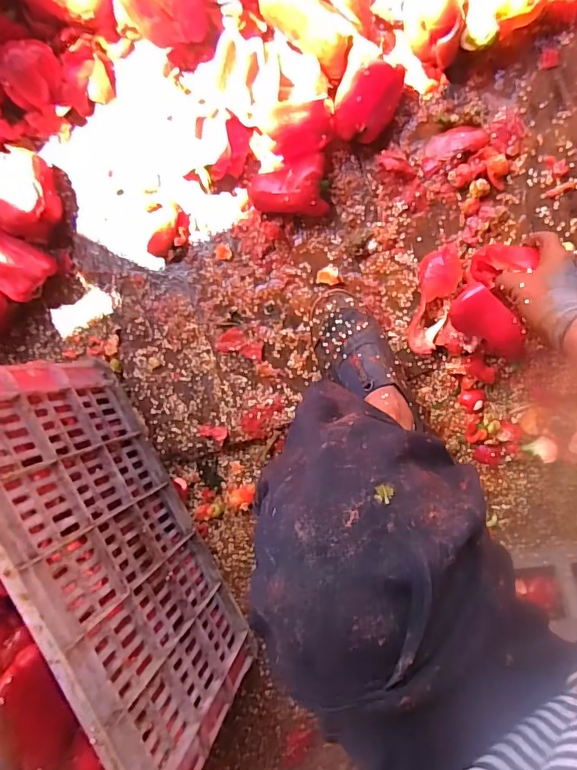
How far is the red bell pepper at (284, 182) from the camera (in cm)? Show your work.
Endpoints: (247, 187), (320, 187)
Actual size ≈ 9.2 cm
Apparent size = 320 - 247 = 73 px
Focal length ≈ 470 px
Distance from the camera = focal length * actual size / apparent size = 470 * 9.2 / 73 = 59.2 cm
